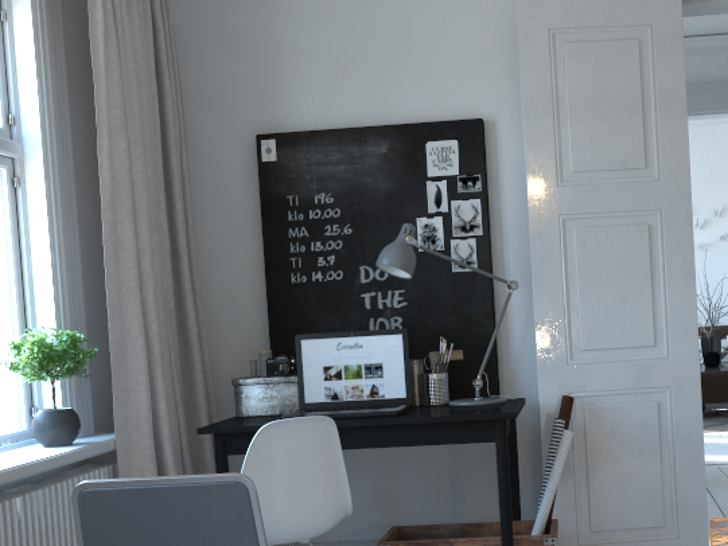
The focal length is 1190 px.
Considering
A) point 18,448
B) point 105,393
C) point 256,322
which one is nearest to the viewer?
point 18,448

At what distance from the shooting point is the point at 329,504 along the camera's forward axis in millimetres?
3864

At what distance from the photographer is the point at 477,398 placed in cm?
465

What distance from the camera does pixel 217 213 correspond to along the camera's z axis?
5.18 meters

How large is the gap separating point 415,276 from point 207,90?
1184 millimetres

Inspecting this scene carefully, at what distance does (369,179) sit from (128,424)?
1.43 m

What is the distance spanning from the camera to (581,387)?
4734mm

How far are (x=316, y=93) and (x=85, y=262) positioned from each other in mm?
1206

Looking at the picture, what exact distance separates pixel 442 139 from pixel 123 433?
1744 millimetres

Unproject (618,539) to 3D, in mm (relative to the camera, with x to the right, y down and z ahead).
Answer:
(1029, 1083, 4710)

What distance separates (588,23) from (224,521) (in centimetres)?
288

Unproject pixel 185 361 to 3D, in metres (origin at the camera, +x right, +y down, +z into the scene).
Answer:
(-0.71, 0.36, 4.87)

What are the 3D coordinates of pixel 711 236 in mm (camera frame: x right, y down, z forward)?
(3420, -375, 11569)

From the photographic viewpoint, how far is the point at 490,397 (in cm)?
472

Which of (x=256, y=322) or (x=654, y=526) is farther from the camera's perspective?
(x=256, y=322)

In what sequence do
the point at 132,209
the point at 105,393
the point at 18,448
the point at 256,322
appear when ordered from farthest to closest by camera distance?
the point at 256,322 > the point at 105,393 > the point at 132,209 > the point at 18,448

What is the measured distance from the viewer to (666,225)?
15.6ft

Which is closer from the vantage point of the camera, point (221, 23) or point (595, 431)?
point (595, 431)

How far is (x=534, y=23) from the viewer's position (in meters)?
4.79

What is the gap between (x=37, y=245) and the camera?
4.36 m

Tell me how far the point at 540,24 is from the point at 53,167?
1.93 meters

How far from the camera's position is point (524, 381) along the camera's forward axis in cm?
492
